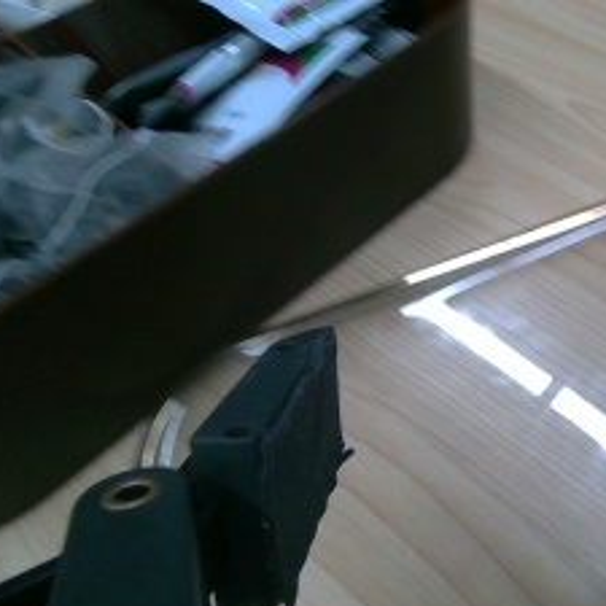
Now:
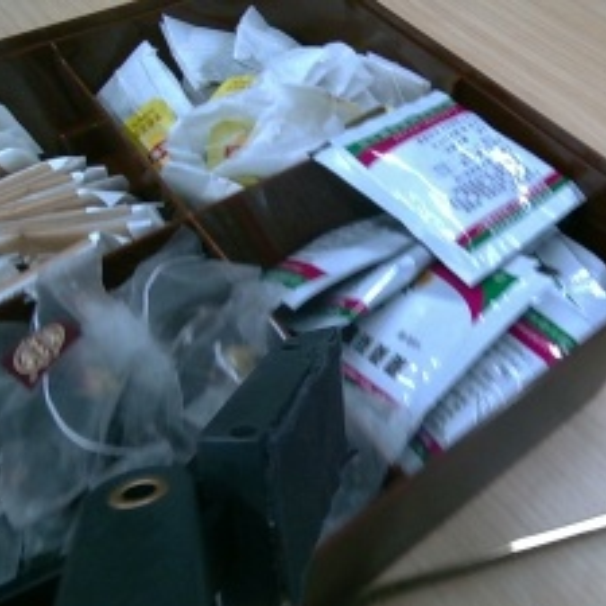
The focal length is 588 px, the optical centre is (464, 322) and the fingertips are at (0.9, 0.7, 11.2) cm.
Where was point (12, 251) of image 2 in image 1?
out of view
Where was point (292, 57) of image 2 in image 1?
out of view
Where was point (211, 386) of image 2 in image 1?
[27, 151]
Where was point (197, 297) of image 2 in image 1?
[13, 91]
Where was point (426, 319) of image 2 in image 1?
[253, 96]
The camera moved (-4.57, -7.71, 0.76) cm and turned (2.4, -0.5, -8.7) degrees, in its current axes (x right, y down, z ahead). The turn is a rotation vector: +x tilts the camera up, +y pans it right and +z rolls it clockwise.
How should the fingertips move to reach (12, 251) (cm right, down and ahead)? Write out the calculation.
Match in image 1: out of view, so can't triangulate
Depth by eye ≈ 19.0 cm
Right of the camera ≈ -14.8 cm
Down from the camera ≈ -2.3 cm
Offset = (right, down, depth) − fingertips = (-14.8, -2.3, 19.0) − (0.9, 0.7, 11.2) = (-15.7, -3.0, 7.8) cm
Would closing now pinch that exact spot? no
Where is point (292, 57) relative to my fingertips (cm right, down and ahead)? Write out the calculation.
Match in image 1: out of view, so can't triangulate
Depth by eye ≈ 25.7 cm
Right of the camera = (x − centre x) × depth / focal length = (292 − 464) × 25.7 / 588 = -7.5 cm
Down from the camera = (y − centre y) × depth / focal length = (57 − 322) × 25.7 / 588 = -11.6 cm
Offset = (right, down, depth) − fingertips = (-7.5, -11.6, 25.7) − (0.9, 0.7, 11.2) = (-8.4, -12.3, 14.5) cm
Would closing now pinch that exact spot? no
